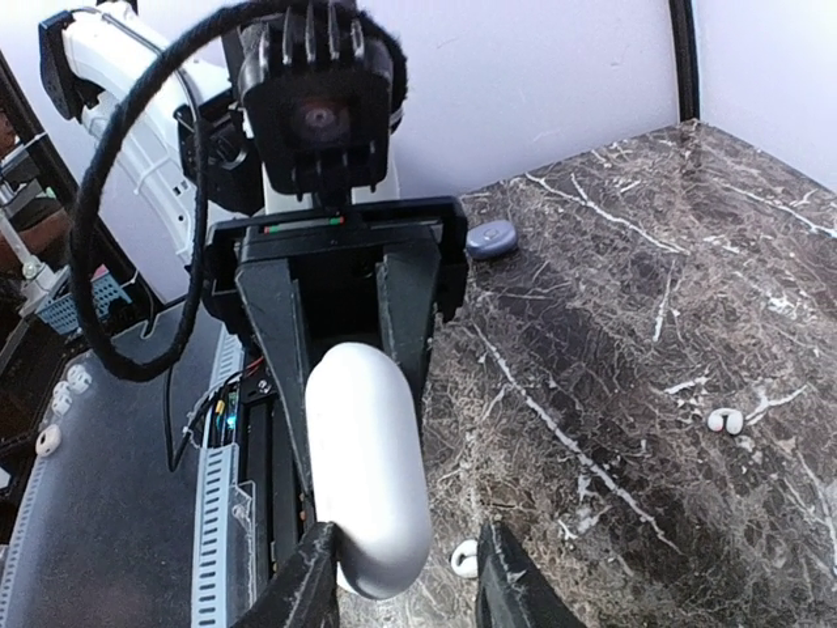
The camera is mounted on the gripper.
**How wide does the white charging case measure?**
30 millimeters

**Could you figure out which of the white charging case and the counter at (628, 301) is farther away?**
the counter

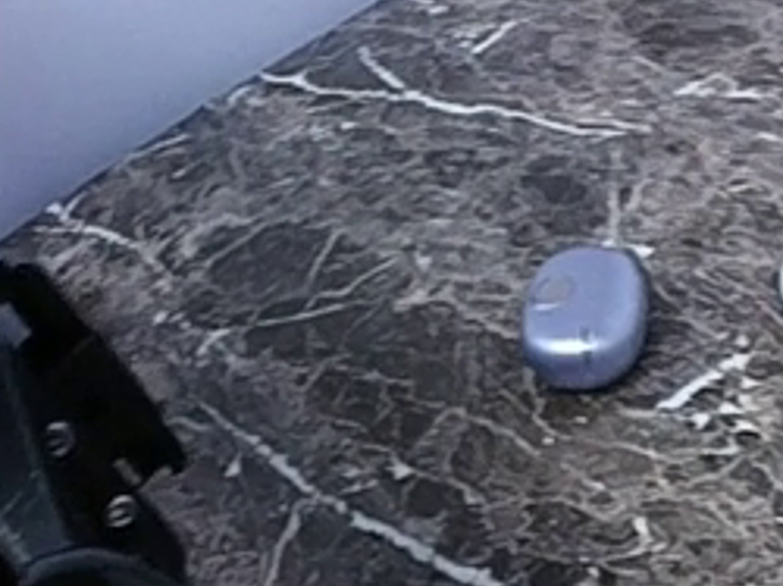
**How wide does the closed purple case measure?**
46 millimeters

